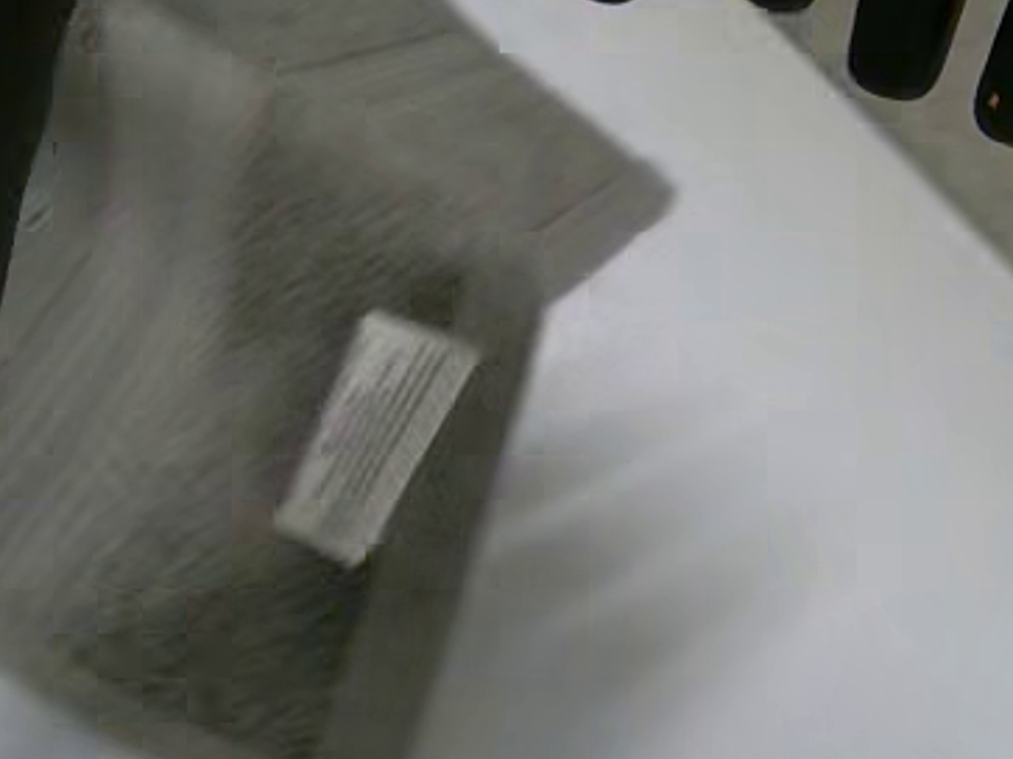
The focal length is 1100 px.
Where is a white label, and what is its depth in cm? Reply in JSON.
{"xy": [375, 433], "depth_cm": 26.0}
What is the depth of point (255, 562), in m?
0.22
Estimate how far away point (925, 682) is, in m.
0.31
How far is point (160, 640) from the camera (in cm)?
19.7
